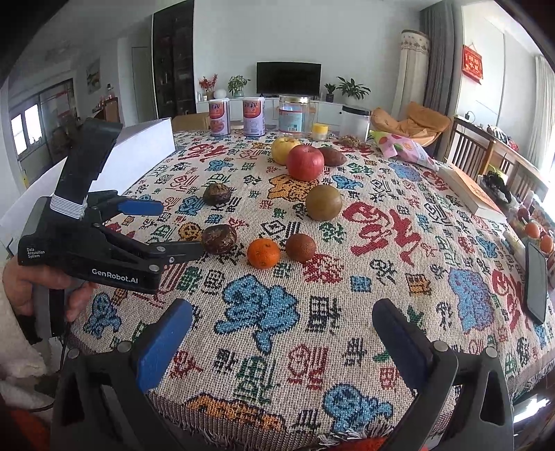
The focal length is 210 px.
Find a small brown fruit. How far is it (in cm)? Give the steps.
Position in the image: (299, 246)
Edges: (286, 244), (315, 251)
Size in the image = √((315 − 286)² + (251 − 244)²) = 30 px
Physical size ≈ 3.1 cm
Distance from the camera = focal length × physical size / size in the image = 210 × 3.1 / 30 = 21.7 cm
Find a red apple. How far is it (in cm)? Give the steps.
Position in the image: (305, 160)
Edges: (286, 159), (323, 165)
Size in the image = √((323 − 286)² + (165 − 159)²) = 37 px
Physical size ≈ 6.4 cm
Distance from the camera = focal length × physical size / size in the image = 210 × 6.4 / 37 = 36.3 cm
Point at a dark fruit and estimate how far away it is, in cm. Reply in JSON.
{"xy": [218, 238], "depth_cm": 21.8}
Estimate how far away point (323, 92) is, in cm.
232.5
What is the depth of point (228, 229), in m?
0.230
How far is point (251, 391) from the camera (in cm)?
13.1
